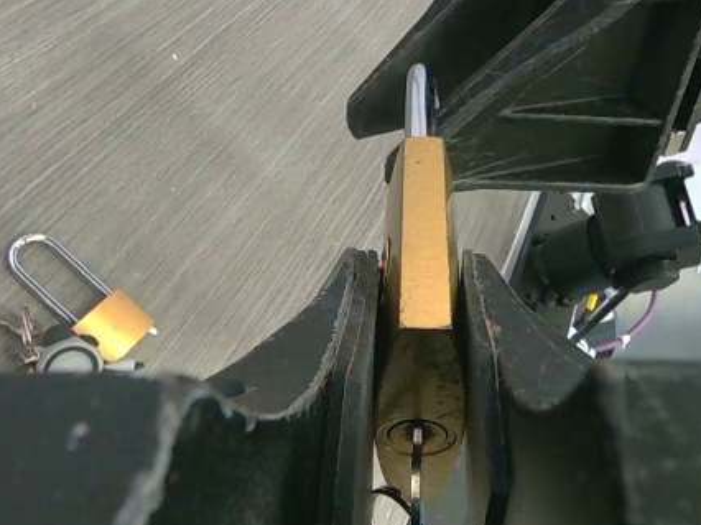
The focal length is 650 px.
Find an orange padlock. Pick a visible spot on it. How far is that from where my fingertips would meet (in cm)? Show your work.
Where the fingertips would meet: at (419, 263), depth: about 14.9 cm
Orange padlock: at (116, 321), depth: about 30.6 cm
Forward = object depth - fingertip depth = 30.6 - 14.9 = 15.7 cm
Right of the fingertips: about -14.9 cm
Down from the fingertips: about 4.7 cm
Straight-line distance = sqrt(forward^2 + right^2 + down^2) = sqrt(15.7^2 + (-14.9)^2 + 4.7^2) = 22.1 cm
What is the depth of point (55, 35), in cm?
35.6
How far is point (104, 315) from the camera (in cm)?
30.4
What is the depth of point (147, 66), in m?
0.389
